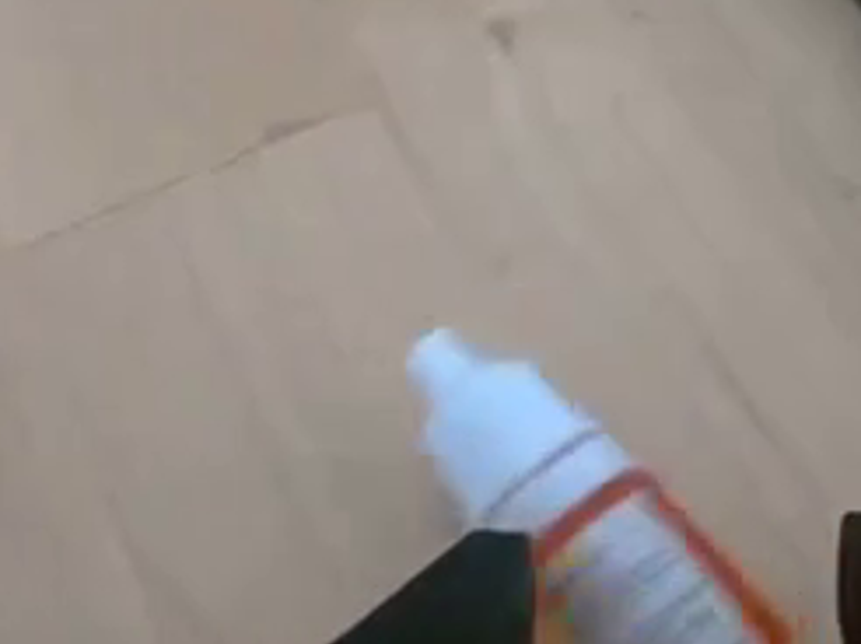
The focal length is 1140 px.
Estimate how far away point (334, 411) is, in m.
0.124
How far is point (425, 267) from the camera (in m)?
0.131
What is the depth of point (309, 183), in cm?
13.4
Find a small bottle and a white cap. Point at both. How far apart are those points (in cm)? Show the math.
Small bottle: at (663, 624), depth ~ 10.4 cm
White cap: at (509, 425), depth ~ 11.4 cm
Difference in the image plane ~ 2.3 cm
Depth difference = 11.4 - 10.4 = 1.0 cm
Distance = sqrt(difference in the image plane**2 + depth difference**2) = sqrt(2.3**2 + 1.0**2) = 2.5 cm
